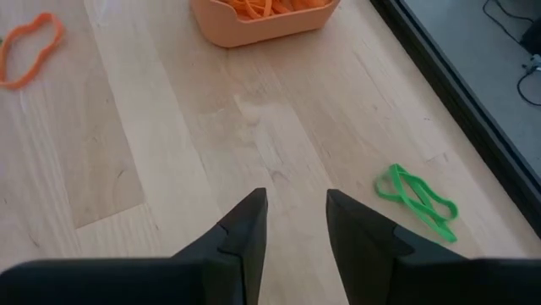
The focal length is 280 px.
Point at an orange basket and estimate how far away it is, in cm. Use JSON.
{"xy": [230, 32], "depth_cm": 23.8}
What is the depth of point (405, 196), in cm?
22.9
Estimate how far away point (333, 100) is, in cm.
26.2
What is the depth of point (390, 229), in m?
0.073
